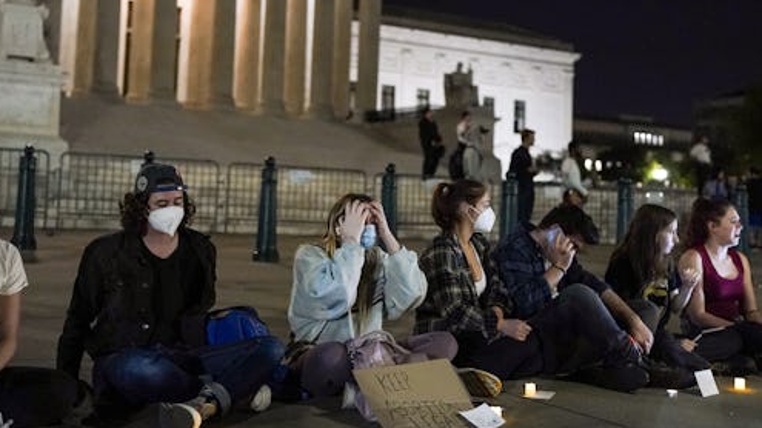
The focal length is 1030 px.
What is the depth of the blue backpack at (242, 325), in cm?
568.4
